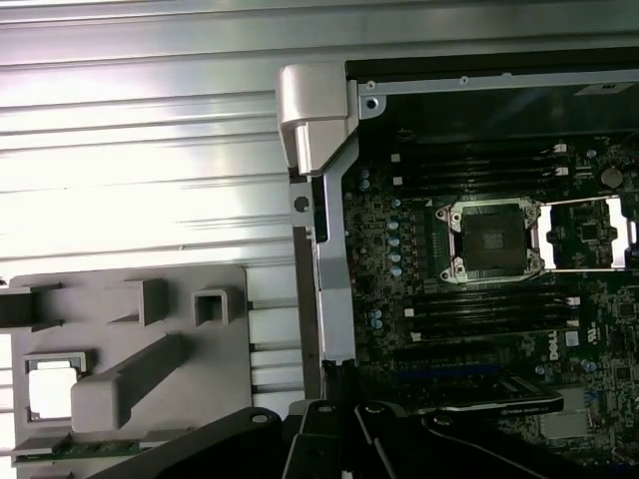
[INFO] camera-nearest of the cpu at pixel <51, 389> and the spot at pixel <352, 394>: the spot at pixel <352, 394>
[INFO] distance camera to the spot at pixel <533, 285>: 359 mm
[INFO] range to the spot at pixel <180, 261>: 370 mm
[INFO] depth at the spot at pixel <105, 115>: 370 mm
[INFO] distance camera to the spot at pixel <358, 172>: 353 mm
